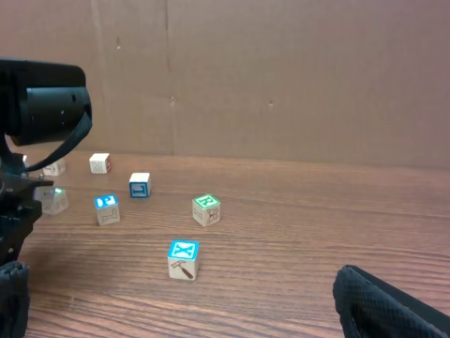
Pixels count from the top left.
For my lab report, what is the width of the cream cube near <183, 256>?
Around 3.2 cm
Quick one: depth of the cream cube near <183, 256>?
Around 32.4 cm
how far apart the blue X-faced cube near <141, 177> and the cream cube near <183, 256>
Around 19.9 cm
